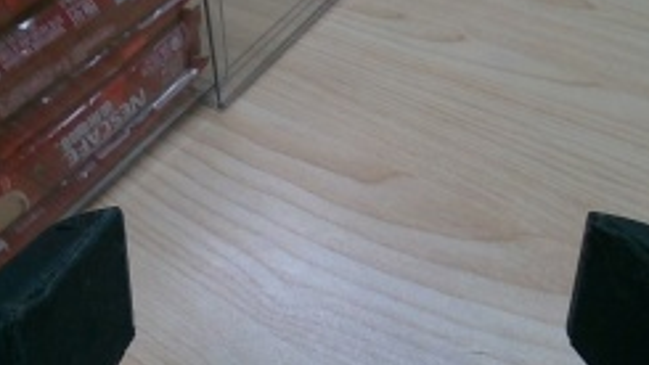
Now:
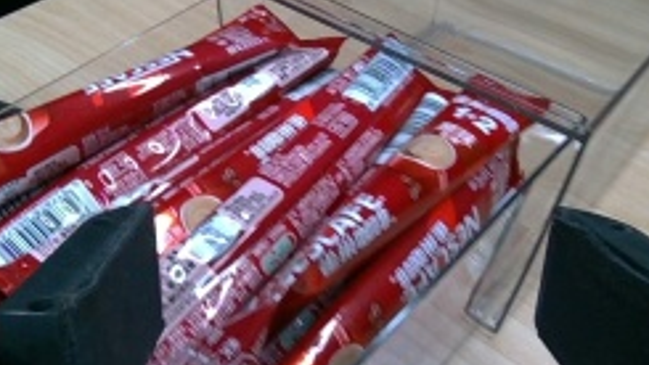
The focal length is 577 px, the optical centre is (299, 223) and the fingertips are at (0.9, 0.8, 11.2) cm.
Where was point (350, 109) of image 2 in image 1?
out of view
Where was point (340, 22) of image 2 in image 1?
out of view
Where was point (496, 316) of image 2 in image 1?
[220, 93]
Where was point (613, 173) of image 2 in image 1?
out of view
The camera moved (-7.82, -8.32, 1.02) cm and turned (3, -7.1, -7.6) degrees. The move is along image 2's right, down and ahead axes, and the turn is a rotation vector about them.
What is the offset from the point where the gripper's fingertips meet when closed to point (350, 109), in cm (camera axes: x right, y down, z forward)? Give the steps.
In image 1: out of view, so can't triangulate
Estimated depth: about 17.6 cm
Right of the camera = (x - centre x) * depth / focal length = (350 - 299) * 17.6 / 577 = 1.6 cm
Down from the camera = (y - centre y) * depth / focal length = (109 - 223) * 17.6 / 577 = -3.5 cm
Offset = (right, down, depth) - fingertips = (1.6, -3.5, 17.6) - (0.9, 0.8, 11.2) = (0.7, -4.3, 6.4) cm
Between the fingers? no
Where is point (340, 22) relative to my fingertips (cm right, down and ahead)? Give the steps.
In image 1: out of view, so can't triangulate
Estimated depth: about 20.4 cm
Right of the camera = (x - centre x) * depth / focal length = (340 - 299) * 20.4 / 577 = 1.4 cm
Down from the camera = (y - centre y) * depth / focal length = (22 - 223) * 20.4 / 577 = -7.1 cm
Offset = (right, down, depth) - fingertips = (1.4, -7.1, 20.4) - (0.9, 0.8, 11.2) = (0.5, -7.9, 9.2) cm
Between the fingers? no
